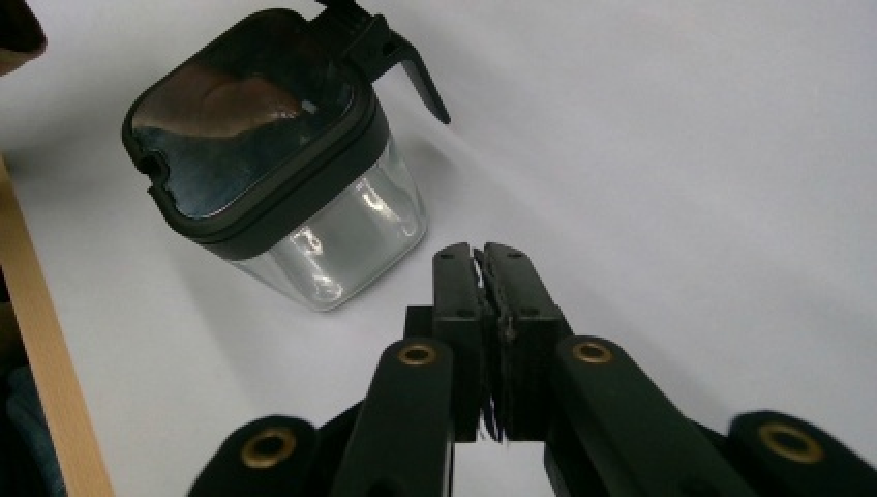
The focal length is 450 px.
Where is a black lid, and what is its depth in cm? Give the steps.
Pixel: (257, 129)
Opposite edges: (160, 205), (389, 31)
Size in pixels = √((389 − 160)² + (205 − 31)²) = 288 px
Physical size ≈ 8.8 cm
Distance = focal length × physical size / size in pixels = 450 × 8.8 / 288 = 13.8 cm
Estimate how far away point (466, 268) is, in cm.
8.9
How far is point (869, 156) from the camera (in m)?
0.18
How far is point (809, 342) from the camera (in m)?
0.16
